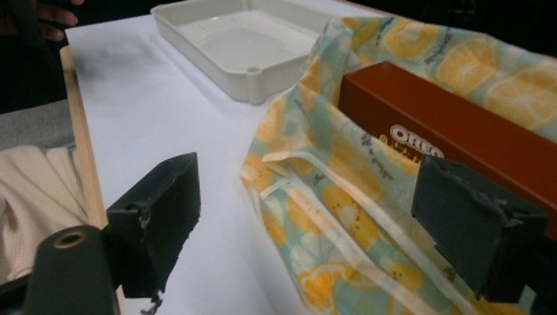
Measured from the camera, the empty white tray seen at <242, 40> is 0.455 metres away.
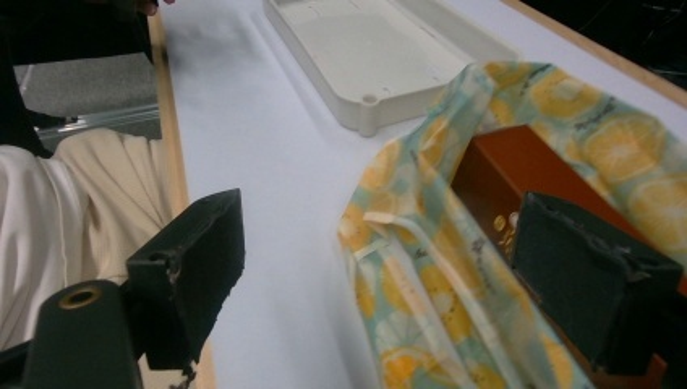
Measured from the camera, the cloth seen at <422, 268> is 0.219 metres away.
